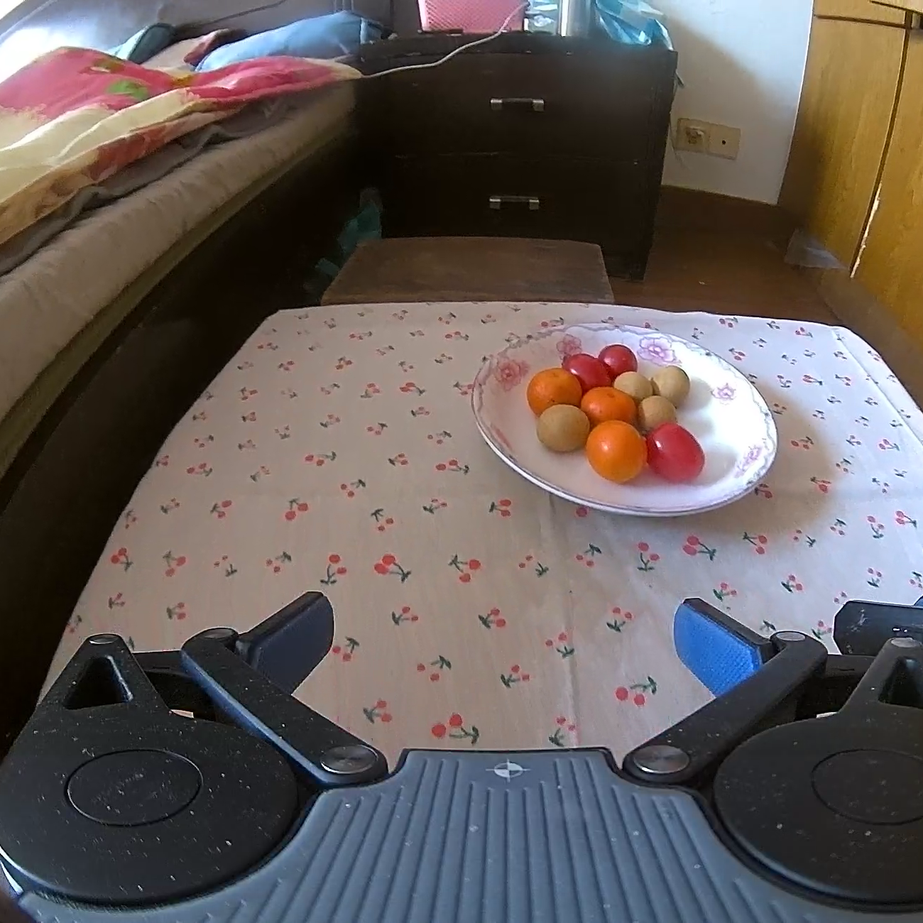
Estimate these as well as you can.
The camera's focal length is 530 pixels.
> Would a ruler show the tangerine at pixel (x=617, y=450) as wider than 0.07 m?
No.
> Would a ruler show the red tomato at pixel (x=676, y=456) as wider than 0.01 m?
Yes.
> Given the red tomato at pixel (x=676, y=456) and the floral plate at pixel (x=723, y=412), return the one farther from the camera. Answer in a sentence.
Between the red tomato at pixel (x=676, y=456) and the floral plate at pixel (x=723, y=412), the one lying at greater depth is the floral plate.
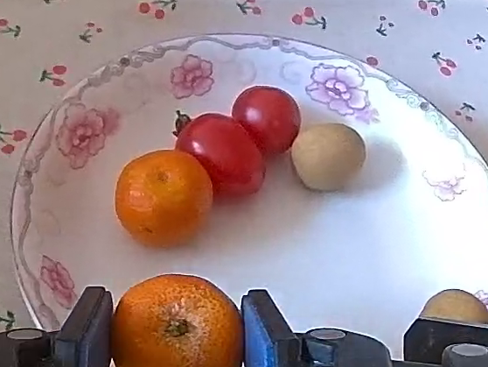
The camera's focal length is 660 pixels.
> Given the small orange at pixel (x=177, y=335) and the flowered white plate at pixel (x=426, y=220), return the one farther from the camera. Answer in a sentence.
Between the small orange at pixel (x=177, y=335) and the flowered white plate at pixel (x=426, y=220), the one lying at greater depth is the flowered white plate.
